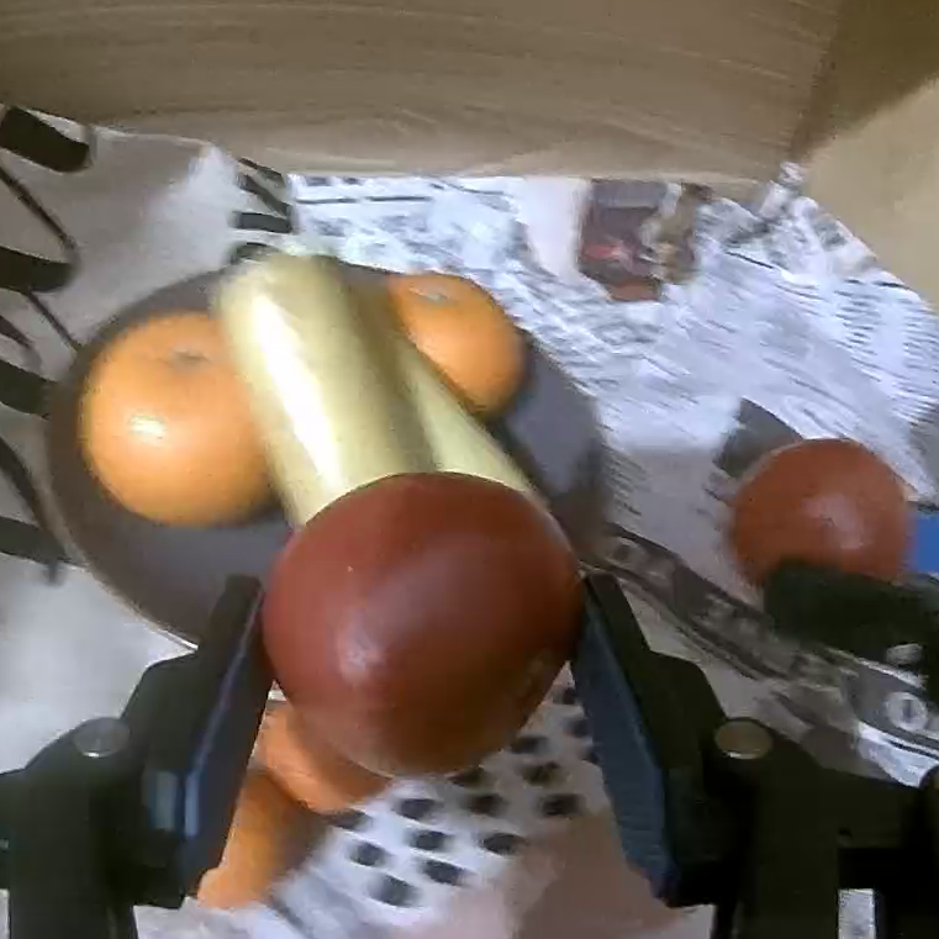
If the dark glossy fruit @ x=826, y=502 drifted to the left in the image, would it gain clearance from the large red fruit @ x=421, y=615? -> no
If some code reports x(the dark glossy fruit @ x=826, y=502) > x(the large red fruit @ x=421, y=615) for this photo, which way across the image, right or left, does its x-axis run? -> right
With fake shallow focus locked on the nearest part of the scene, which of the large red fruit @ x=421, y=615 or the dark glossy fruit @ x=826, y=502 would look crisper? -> the large red fruit
